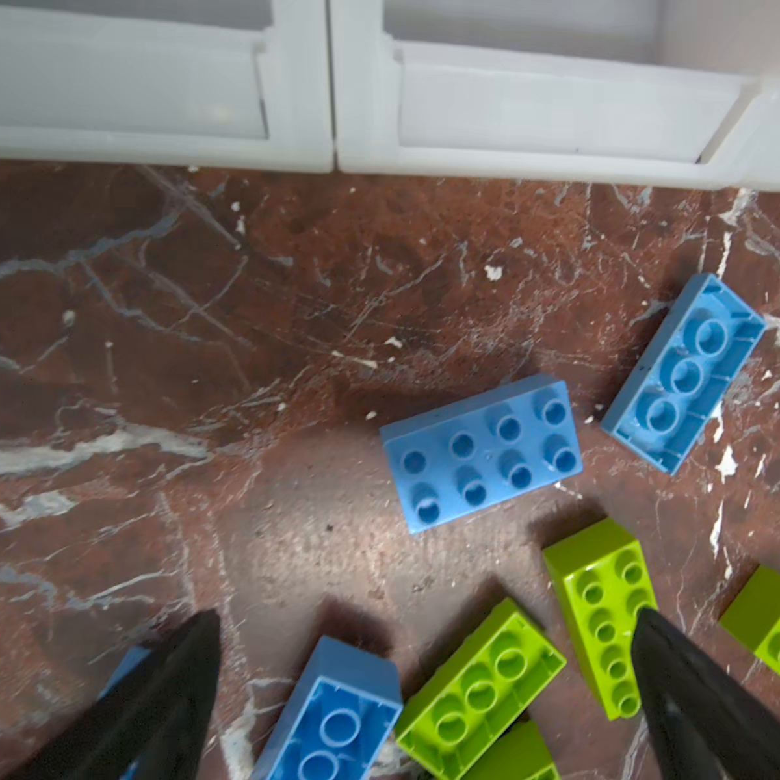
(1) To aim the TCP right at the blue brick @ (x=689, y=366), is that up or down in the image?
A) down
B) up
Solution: B)
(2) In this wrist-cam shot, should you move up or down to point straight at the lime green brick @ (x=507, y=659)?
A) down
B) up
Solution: A)
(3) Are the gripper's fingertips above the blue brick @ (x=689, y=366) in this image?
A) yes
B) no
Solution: B)
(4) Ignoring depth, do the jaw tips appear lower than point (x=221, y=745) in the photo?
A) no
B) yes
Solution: A)
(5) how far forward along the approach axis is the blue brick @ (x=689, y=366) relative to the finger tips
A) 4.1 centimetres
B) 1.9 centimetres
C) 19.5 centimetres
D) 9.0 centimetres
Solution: D)
